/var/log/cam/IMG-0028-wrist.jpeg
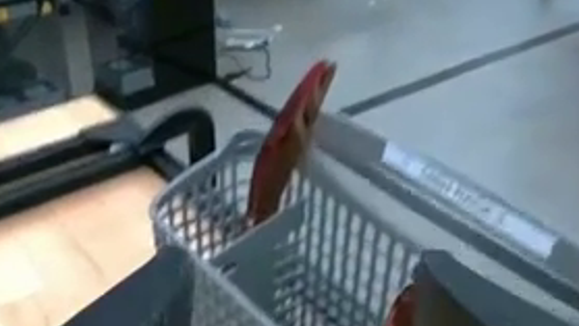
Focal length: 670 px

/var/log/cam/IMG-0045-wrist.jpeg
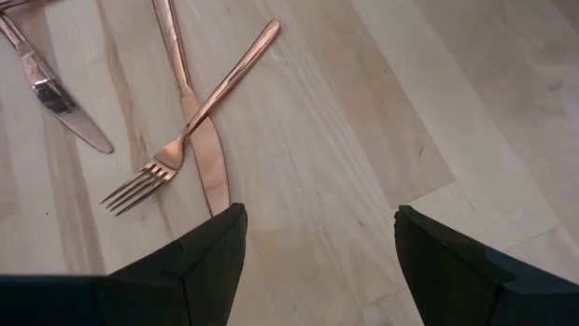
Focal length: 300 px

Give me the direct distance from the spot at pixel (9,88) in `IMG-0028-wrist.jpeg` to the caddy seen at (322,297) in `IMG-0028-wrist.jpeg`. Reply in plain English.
Taking depth into account, the spot at pixel (9,88) in `IMG-0028-wrist.jpeg` and the caddy seen at (322,297) in `IMG-0028-wrist.jpeg` are 211.3 centimetres apart.
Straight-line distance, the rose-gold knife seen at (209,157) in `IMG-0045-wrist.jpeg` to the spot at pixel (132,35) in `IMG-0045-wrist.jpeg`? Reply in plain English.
The real-world distance between the rose-gold knife seen at (209,157) in `IMG-0045-wrist.jpeg` and the spot at pixel (132,35) in `IMG-0045-wrist.jpeg` is approximately 12.8 centimetres.
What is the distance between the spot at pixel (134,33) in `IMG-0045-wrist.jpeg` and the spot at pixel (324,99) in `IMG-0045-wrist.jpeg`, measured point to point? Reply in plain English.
distance from the spot at pixel (134,33) in `IMG-0045-wrist.jpeg` to the spot at pixel (324,99) in `IMG-0045-wrist.jpeg` is roughly 16.4 centimetres
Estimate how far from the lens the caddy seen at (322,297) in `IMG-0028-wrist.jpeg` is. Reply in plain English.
Along the camera's viewing axis, the caddy seen at (322,297) in `IMG-0028-wrist.jpeg` is 46.8 centimetres out.
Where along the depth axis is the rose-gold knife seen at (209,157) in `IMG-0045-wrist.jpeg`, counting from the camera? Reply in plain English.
The rose-gold knife seen at (209,157) in `IMG-0045-wrist.jpeg` is at a depth of 21.2 centimetres.
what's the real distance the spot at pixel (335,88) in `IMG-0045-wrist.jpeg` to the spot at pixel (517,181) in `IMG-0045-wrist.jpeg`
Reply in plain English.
The estimated distance from the spot at pixel (517,181) in `IMG-0045-wrist.jpeg` to the spot at pixel (335,88) in `IMG-0045-wrist.jpeg` is 13.7 centimetres.
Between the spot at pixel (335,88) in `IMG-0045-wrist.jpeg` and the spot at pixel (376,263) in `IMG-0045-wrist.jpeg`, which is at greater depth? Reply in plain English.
Between the spot at pixel (376,263) in `IMG-0045-wrist.jpeg` and the spot at pixel (335,88) in `IMG-0045-wrist.jpeg`, the one that lies farther from the camera is the spot at pixel (335,88) in `IMG-0045-wrist.jpeg`.
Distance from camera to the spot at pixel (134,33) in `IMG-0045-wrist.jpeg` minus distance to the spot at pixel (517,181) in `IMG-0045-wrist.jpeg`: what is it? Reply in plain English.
Relative to the camera, the spot at pixel (134,33) in `IMG-0045-wrist.jpeg` is deeper than the spot at pixel (517,181) in `IMG-0045-wrist.jpeg` by 5.1 centimetres.
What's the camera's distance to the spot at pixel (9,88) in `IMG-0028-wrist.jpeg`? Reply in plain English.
Along the camera's viewing axis, the spot at pixel (9,88) in `IMG-0028-wrist.jpeg` is 228.9 centimetres out.
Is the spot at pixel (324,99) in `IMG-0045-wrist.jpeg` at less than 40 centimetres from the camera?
yes
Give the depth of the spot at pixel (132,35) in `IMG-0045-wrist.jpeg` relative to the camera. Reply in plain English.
The distance from the camera to the spot at pixel (132,35) in `IMG-0045-wrist.jpeg` comes out to 24.5 centimetres.
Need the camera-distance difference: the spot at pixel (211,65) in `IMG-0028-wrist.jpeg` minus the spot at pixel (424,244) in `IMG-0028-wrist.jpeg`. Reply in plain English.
The extra depth of the spot at pixel (211,65) in `IMG-0028-wrist.jpeg` over the spot at pixel (424,244) in `IMG-0028-wrist.jpeg` is 230.9 centimetres.
